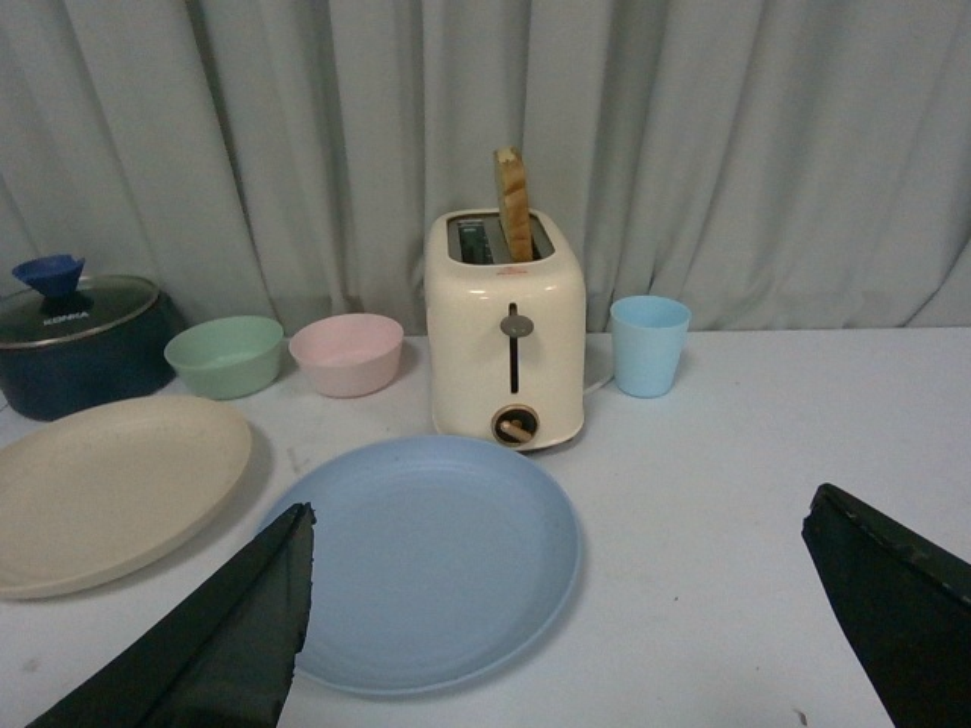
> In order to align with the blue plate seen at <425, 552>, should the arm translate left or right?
Left.
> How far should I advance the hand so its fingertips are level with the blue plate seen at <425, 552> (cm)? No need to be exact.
Approx. 23 centimeters.
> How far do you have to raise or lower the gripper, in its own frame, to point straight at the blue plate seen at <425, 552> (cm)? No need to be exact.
26 centimeters down.
